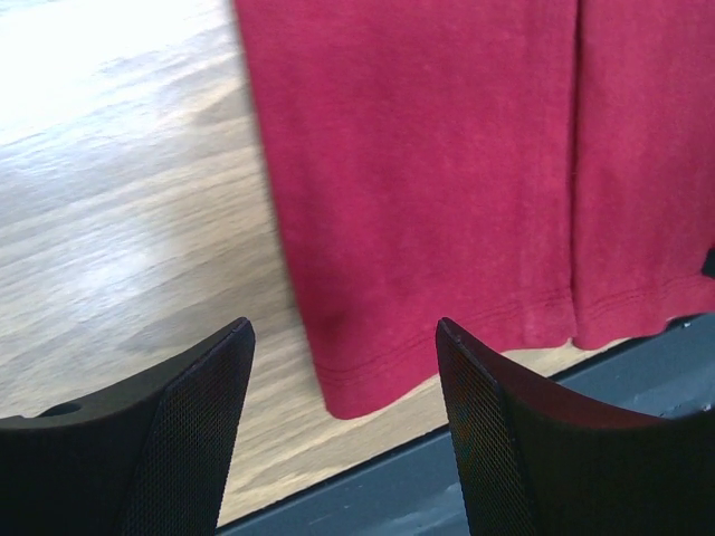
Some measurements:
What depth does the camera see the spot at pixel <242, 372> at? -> 5.3 in
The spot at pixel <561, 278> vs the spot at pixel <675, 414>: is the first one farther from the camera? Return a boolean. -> false
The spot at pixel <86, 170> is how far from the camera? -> 5.7 in
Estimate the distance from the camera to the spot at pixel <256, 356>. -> 7.4 in
